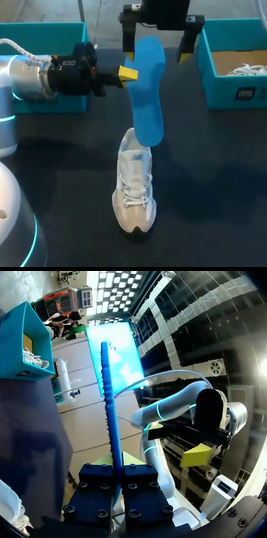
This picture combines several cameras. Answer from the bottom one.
The spot at pixel column 48, row 354 is how far from the camera?
(A) 1.30 metres (B) 0.52 metres (C) 0.82 metres
(B) 0.52 metres
The insole at column 108, row 399 is how far from the camera?
(A) 0.09 metres (B) 0.15 metres (C) 0.03 metres (D) 0.05 metres
(A) 0.09 metres
The spot at pixel column 188, row 492 is how far from the camera?
(A) 4.97 metres (B) 15.69 metres (C) 8.83 metres (D) 27.87 metres
(A) 4.97 metres
